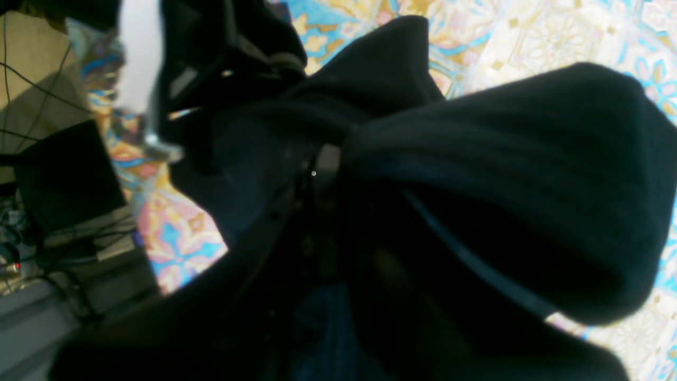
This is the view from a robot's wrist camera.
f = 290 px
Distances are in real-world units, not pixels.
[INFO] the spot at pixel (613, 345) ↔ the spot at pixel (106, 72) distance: 436 mm
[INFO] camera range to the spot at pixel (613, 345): 223 mm
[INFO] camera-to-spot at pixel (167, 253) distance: 222 mm
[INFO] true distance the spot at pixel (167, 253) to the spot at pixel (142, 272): 83 mm
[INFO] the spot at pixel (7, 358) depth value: 161 mm
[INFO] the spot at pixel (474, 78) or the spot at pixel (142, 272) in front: the spot at pixel (474, 78)
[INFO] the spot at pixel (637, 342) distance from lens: 223 mm
